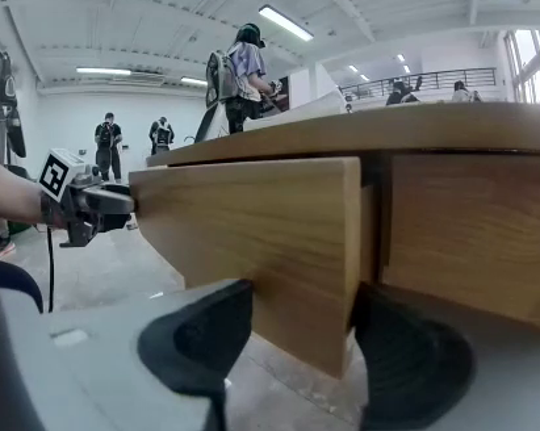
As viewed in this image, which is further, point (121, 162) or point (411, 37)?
point (121, 162)

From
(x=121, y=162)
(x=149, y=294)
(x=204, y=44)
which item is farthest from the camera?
(x=121, y=162)

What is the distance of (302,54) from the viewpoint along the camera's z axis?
377.5 cm

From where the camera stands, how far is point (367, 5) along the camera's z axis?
6.138 feet

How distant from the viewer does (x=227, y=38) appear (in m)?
3.00

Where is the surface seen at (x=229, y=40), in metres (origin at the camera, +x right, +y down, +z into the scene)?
(-0.961, -3.454, 3.095)

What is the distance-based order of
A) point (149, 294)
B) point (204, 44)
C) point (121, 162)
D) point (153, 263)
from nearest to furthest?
point (149, 294) → point (153, 263) → point (204, 44) → point (121, 162)

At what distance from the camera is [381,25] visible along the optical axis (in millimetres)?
2304

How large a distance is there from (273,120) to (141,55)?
5008 millimetres

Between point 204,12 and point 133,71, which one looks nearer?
point 204,12

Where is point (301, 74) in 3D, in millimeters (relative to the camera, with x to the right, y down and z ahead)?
(731, -3680, 4348)

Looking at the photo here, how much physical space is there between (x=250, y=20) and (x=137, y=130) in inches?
152.45

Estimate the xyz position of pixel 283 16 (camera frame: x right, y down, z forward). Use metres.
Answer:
(0.079, -2.921, 2.081)

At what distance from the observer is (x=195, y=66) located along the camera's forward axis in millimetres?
3961

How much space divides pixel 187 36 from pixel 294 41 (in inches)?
87.00

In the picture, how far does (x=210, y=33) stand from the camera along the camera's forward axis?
9.268 ft

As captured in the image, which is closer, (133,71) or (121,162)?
(133,71)

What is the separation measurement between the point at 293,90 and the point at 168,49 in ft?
10.38

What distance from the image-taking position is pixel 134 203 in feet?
1.04

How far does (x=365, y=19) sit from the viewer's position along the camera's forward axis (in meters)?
2.21

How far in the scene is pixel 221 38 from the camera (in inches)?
119.11

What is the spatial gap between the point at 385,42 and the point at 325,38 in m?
1.27

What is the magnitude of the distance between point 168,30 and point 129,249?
3.90m
